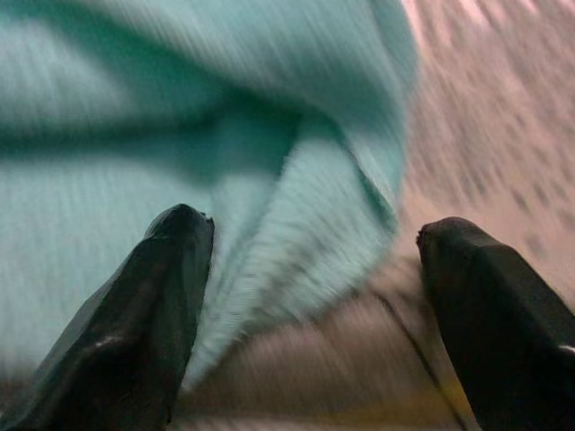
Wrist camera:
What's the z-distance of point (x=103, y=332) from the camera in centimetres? 5.7 centimetres.
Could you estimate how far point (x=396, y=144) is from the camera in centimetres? 9.7 centimetres.
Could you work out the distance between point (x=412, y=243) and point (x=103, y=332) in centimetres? 7.7 centimetres.
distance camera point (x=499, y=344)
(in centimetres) 6.5 centimetres.
